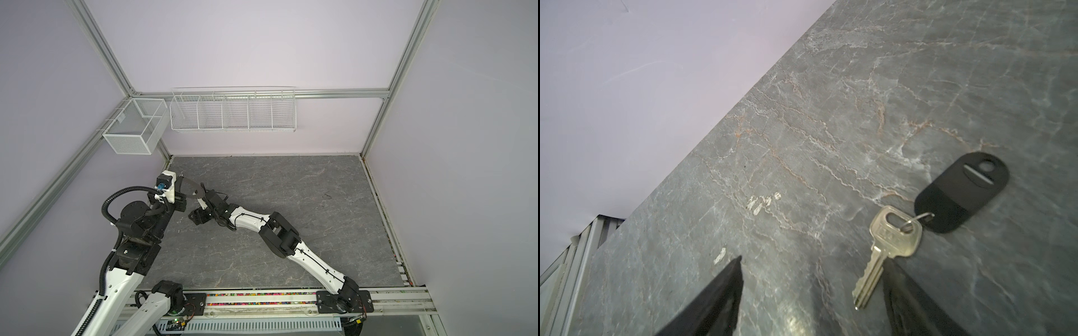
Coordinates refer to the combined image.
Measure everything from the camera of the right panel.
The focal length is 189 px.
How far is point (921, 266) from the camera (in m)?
0.093
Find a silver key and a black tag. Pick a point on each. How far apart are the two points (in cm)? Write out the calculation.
Silver key: pixel (894, 235), depth ≈ 10.4 cm
Black tag: pixel (962, 192), depth ≈ 9.7 cm
Gap across the image ≈ 3.9 cm
Depth gap = 10.4 − 9.7 = 0.7 cm
Straight-line distance = √(gap across the image² + depth gap²) = √(3.9² + 0.7²) = 4.0 cm
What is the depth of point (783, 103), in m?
0.208
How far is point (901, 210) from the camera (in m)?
0.108
